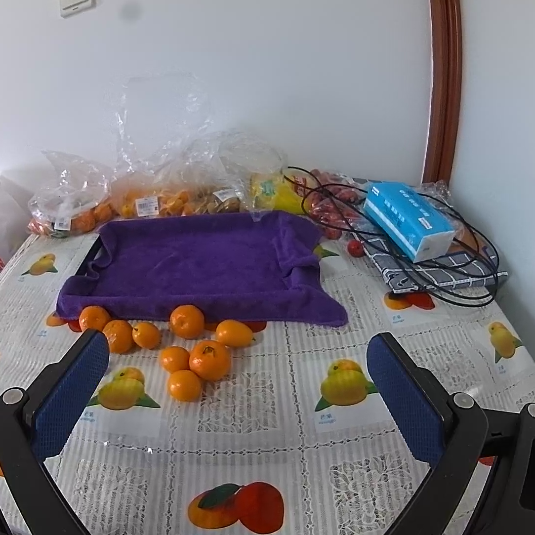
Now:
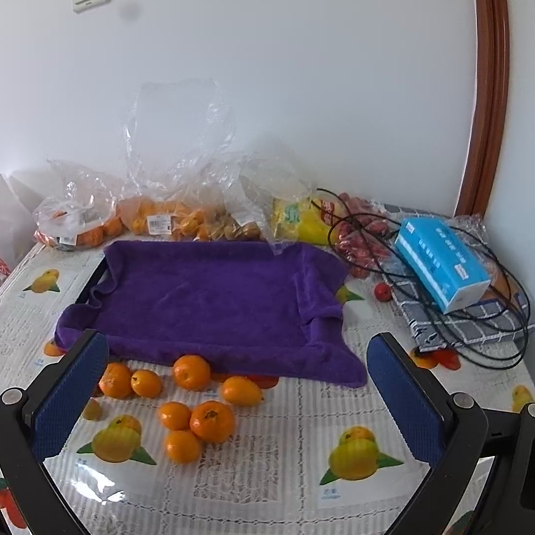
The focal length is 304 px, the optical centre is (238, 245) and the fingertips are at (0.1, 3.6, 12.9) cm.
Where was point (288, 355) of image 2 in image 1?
[273, 299]
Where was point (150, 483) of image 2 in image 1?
[156, 425]
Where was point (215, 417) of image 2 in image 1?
[213, 353]
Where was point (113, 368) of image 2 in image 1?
[115, 323]
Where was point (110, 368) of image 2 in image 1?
[112, 324]
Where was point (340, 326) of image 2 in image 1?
[318, 276]
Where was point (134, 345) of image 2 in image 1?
[133, 302]
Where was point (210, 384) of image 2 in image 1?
[204, 333]
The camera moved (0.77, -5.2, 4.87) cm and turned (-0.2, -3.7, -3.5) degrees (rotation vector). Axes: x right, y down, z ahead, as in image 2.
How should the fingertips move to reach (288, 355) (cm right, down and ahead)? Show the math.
Match in image 1: (273, 299)
Lens distortion: too large to triangulate
Depth ≈ 30.6 cm
Right of the camera ≈ 5.4 cm
Down from the camera ≈ 11.7 cm
Offset = (right, down, depth) - fingertips = (5.4, 11.7, 30.6) - (0.1, 3.6, 12.9) = (5.3, 8.1, 17.7) cm
If I closed now, would that point be between the fingertips? no
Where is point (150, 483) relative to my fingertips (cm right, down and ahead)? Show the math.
Match in image 1: (156, 425)
Lens distortion: too large to triangulate
Depth ≈ 21.3 cm
Right of the camera ≈ -8.2 cm
Down from the camera ≈ 22.5 cm
Offset = (right, down, depth) - fingertips = (-8.2, 22.5, 21.3) - (0.1, 3.6, 12.9) = (-8.3, 18.9, 8.4) cm
If I closed now, would that point be between the fingertips? no
